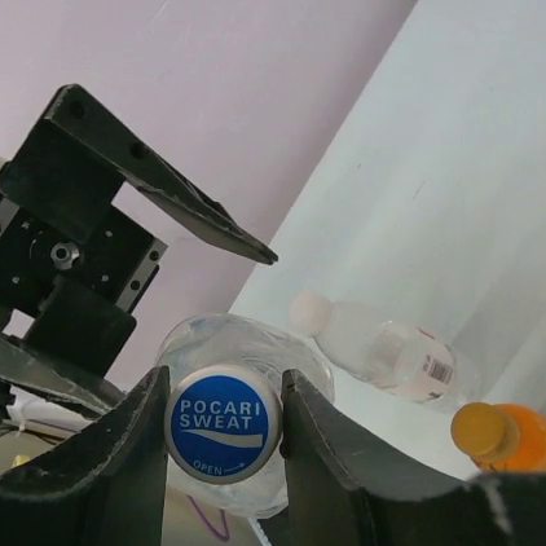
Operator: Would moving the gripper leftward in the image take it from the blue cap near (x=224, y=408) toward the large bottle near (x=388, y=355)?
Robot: No.
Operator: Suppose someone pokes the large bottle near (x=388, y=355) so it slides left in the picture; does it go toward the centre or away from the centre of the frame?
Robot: Toward the centre.
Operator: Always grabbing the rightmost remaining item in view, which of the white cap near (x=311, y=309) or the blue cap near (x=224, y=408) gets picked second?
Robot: The blue cap.
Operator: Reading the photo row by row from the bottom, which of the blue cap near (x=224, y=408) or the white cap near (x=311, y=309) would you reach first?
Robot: The blue cap.
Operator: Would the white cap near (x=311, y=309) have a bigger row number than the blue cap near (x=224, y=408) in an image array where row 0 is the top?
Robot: No.
